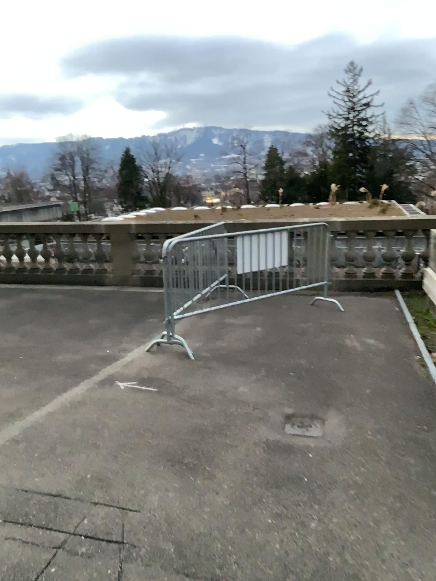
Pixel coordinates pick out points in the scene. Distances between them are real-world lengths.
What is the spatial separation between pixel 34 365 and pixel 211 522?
2.79 m

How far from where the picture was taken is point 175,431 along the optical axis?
328 cm

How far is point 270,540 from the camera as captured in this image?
2268 millimetres

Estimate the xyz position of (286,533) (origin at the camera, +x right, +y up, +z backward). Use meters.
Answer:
(0.33, -1.19, -2.31)

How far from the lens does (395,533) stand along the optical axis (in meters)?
2.29

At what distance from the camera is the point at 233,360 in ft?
14.9

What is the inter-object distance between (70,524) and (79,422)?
1079 mm

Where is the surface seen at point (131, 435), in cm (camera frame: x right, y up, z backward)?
(-57, -101, -322)

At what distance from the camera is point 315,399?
3729mm

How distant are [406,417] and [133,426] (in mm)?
1904

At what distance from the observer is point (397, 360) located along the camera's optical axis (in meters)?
4.39

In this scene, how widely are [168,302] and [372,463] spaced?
8.74 feet

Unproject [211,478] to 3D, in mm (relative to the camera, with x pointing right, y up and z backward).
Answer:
(-33, -1106, -2744)

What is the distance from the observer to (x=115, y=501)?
8.36ft

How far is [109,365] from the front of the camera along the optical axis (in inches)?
177

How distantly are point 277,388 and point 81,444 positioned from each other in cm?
161

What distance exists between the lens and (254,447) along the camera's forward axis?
10.1 ft
